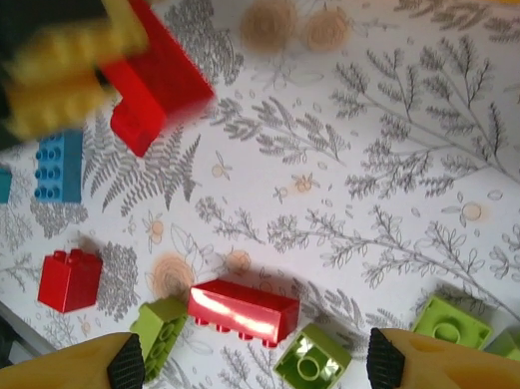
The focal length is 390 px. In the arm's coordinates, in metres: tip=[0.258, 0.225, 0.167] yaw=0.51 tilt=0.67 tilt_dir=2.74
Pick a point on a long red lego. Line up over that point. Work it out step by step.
Long red lego: pixel (244, 311)
Going straight down, the gripper lands at: (366, 276)
Gap right in the image ≈ -0.066 m
Gap up in the image ≈ -0.019 m
Image right, in the arm's axes = (cos(yaw), sin(yaw)) = (cos(0.51), sin(0.51)) = (0.873, 0.488)
Image up, in the arm's axes = (-sin(yaw), cos(yaw)) = (-0.488, 0.873)
Move = gap right × image right + gap up × image up = -0.066 × (0.873, 0.488) + (-0.019) × (-0.488, 0.873) = (-0.048, -0.049) m
Target = tip + move = (0.258, 0.225) + (-0.048, -0.049) = (0.210, 0.176) m
Distance to move = √((-0.048)² + (-0.049)²) = 0.069 m
Lined up before moving (within 0.02 m)? 0.069 ≥ 0.02, so no
